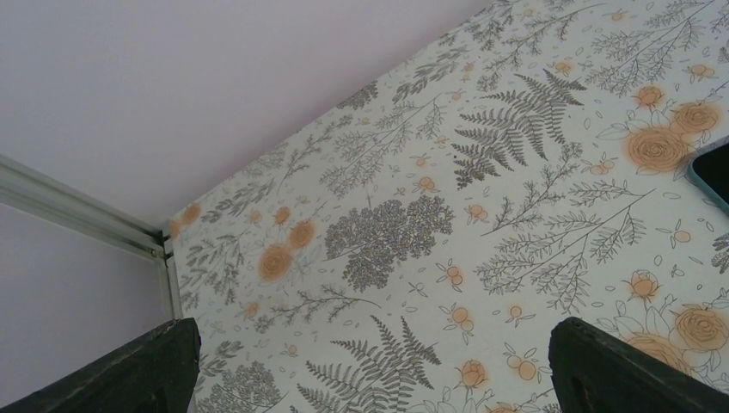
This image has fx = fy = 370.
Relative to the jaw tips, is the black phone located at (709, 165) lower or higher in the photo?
higher
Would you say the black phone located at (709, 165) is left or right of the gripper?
right
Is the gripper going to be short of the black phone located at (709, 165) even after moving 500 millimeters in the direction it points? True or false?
false
